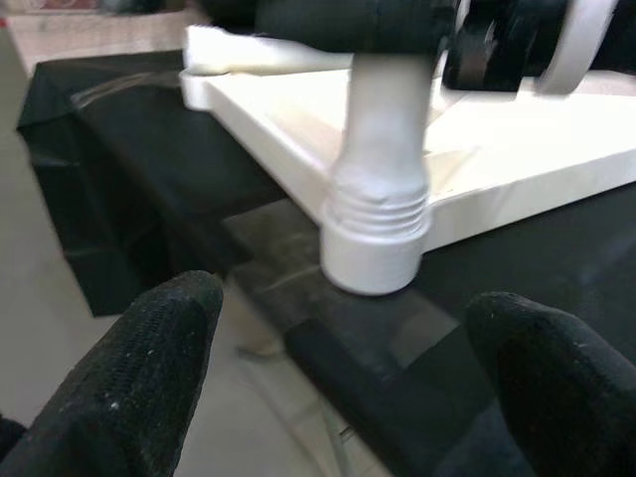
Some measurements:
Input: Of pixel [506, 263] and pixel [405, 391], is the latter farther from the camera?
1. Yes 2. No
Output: 2. No
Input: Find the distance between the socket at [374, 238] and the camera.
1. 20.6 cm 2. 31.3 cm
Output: 1. 20.6 cm
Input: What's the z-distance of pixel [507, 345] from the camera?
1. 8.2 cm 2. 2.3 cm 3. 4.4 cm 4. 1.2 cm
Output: 1. 8.2 cm
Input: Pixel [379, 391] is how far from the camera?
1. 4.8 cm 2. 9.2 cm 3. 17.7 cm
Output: 3. 17.7 cm
